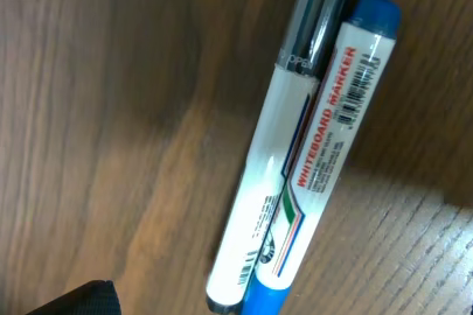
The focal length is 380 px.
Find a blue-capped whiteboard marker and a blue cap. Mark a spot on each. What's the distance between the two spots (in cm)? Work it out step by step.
Blue-capped whiteboard marker: at (366, 41), depth: about 10.4 cm
Blue cap: at (376, 16), depth: about 10.3 cm
Difference in the image plane: about 0.7 cm
Depth difference = 10.4 - 10.3 = 0.1 cm
Distance = sqrt(difference in the image plane^2 + depth difference^2) = sqrt(0.7^2 + 0.1^2) = 0.7 cm
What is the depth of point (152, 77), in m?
0.145
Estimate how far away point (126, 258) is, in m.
0.180
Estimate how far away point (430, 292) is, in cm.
13.3
